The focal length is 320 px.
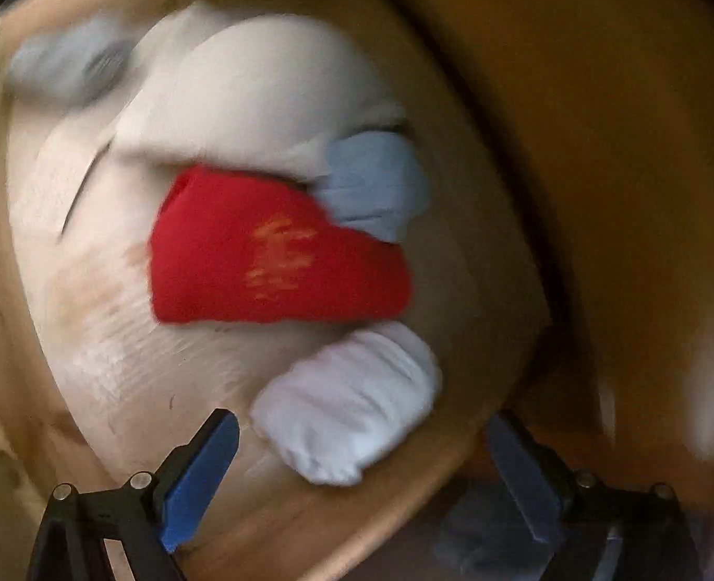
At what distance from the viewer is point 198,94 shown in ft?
0.366

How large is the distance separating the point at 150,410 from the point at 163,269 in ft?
0.218

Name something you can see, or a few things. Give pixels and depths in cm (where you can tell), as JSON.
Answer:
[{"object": "wooden drawer", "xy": [281, 520], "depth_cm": 12.9}, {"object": "light blue roll", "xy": [376, 187], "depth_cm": 14.6}, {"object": "grey roll", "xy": [68, 66]}]

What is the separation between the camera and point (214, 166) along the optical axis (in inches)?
4.84

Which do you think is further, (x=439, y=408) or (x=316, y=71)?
(x=439, y=408)

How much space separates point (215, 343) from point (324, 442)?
0.229ft

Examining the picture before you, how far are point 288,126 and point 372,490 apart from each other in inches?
6.74

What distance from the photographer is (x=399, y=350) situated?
0.153 m

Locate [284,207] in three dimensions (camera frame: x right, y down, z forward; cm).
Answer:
(-3.0, -3.4, 12.8)

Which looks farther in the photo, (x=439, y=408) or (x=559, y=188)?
(x=439, y=408)

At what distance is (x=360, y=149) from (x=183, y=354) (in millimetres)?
127

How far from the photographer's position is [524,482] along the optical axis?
70mm

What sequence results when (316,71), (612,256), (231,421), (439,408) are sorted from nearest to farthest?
(612,256), (231,421), (316,71), (439,408)

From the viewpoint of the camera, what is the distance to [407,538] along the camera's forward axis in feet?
0.554

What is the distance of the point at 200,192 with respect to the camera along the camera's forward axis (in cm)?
11.5

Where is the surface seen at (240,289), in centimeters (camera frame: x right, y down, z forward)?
(-4.5, -0.1, 12.0)

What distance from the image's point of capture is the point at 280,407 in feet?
0.403

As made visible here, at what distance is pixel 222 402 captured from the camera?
0.452 ft
